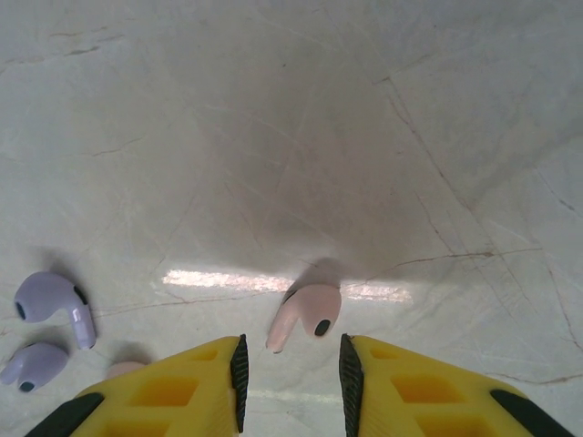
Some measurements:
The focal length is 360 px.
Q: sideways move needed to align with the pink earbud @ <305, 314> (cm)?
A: 0.4 centimeters to the right
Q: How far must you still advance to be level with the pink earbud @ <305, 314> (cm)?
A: 1.8 centimeters
